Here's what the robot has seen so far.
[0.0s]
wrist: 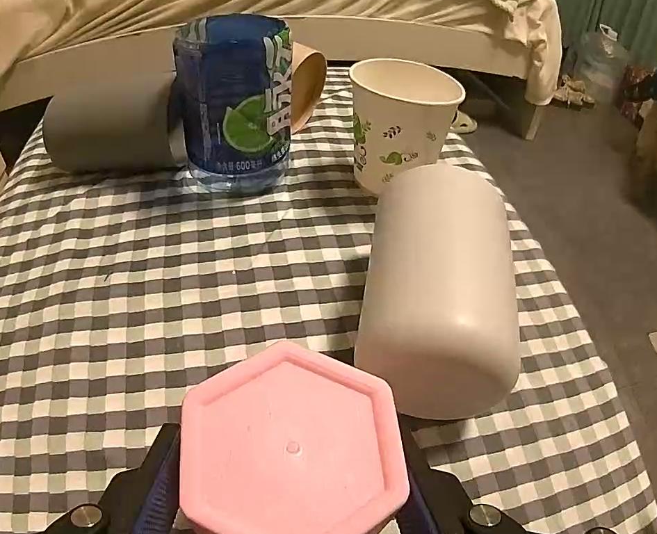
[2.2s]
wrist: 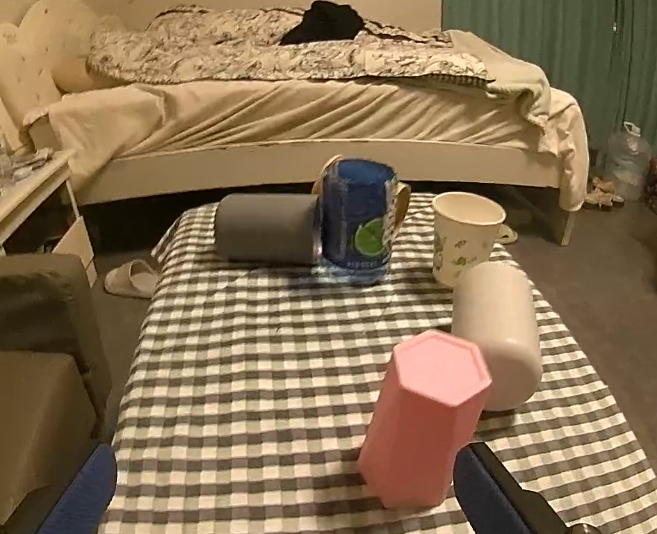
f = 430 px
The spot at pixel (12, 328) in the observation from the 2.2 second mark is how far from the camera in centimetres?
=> 60.3 centimeters
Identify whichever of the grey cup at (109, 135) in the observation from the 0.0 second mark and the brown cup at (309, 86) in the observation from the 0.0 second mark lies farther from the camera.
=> The brown cup
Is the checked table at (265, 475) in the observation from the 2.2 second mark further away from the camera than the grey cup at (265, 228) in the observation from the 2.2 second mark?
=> No
